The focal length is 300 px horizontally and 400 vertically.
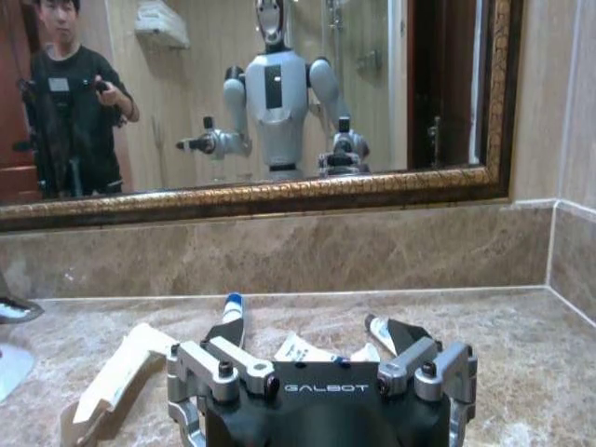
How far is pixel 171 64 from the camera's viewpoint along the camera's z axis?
2.71 metres

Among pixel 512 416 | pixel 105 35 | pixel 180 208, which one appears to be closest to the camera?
pixel 512 416

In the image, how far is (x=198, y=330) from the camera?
55.3 cm

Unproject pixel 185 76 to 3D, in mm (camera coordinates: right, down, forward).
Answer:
(-1060, -1063, 2805)

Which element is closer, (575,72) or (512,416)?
(512,416)

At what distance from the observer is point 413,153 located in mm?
1578

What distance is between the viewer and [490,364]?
0.40 m

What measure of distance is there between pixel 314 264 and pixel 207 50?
2643 millimetres

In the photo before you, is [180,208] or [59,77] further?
[59,77]

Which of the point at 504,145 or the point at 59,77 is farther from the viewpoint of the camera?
the point at 59,77

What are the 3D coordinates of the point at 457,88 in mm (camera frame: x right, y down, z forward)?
(631, -422, 1206)

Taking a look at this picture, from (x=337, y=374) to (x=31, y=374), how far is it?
1.944 ft

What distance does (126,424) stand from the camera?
38.6cm

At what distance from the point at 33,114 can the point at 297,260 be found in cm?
160.2

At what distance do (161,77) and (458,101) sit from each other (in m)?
2.34

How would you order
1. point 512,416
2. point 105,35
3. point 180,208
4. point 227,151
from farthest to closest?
point 105,35, point 227,151, point 180,208, point 512,416

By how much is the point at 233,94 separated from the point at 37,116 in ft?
3.18

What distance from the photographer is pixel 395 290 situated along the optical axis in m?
0.59

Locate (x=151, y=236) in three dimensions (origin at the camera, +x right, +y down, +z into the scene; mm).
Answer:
(-323, 11, 658)

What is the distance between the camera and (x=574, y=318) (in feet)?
1.52

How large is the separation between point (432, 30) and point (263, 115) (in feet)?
2.94

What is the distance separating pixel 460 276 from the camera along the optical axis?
22.15 inches

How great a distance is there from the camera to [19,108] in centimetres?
202.3
